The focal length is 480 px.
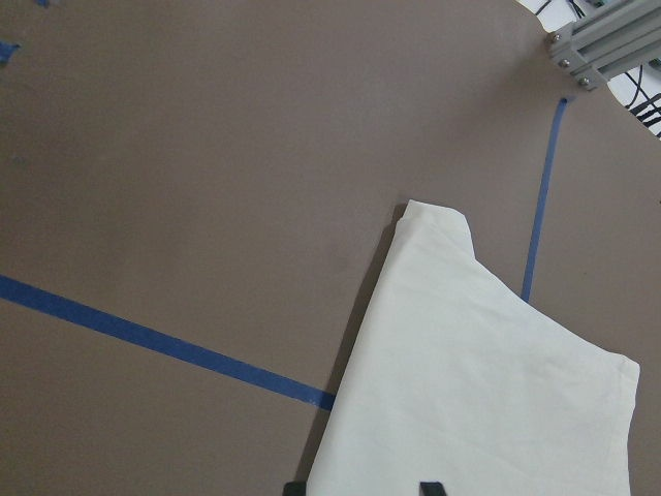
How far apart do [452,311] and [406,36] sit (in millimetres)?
221

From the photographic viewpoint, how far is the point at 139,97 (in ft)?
0.90

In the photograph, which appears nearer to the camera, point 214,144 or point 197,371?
point 197,371

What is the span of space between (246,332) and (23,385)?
113 mm

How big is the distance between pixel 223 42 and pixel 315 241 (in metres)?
0.14

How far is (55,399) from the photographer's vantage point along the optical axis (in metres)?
0.23

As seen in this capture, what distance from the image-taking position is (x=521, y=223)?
0.42m

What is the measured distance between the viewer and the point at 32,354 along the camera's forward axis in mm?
231

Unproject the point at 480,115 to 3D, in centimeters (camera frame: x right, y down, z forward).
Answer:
(13.0, -11.7, 41.6)

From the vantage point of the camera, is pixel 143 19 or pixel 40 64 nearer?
pixel 40 64

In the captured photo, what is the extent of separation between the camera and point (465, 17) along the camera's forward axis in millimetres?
425

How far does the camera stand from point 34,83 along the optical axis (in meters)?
0.25

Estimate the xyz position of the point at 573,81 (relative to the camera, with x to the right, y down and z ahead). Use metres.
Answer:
(0.248, -0.174, 0.491)

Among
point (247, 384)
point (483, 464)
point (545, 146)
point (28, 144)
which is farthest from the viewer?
point (545, 146)

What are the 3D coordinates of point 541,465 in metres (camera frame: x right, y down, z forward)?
(0.169, 0.172, 0.384)

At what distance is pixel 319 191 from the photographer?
32.5cm

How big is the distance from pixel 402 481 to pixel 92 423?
0.20 meters

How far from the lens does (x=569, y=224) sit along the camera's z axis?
45.5 cm

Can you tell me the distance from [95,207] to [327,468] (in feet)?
0.67

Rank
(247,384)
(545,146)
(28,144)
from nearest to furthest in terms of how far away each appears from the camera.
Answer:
(28,144)
(247,384)
(545,146)

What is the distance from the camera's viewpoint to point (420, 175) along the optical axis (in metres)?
0.37

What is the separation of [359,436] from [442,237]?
0.16m

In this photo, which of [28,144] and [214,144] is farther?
[214,144]
